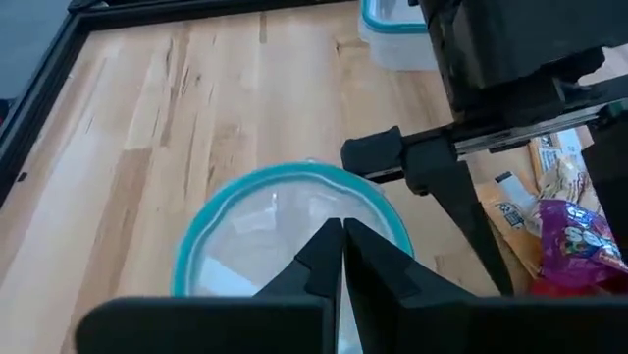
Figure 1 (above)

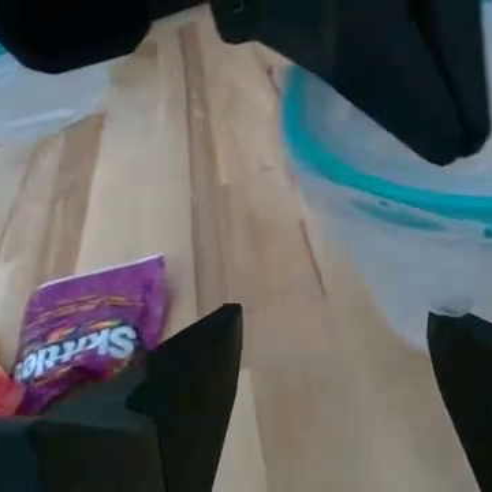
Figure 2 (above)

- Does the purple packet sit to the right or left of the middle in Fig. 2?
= left
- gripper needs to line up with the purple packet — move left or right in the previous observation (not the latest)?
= right
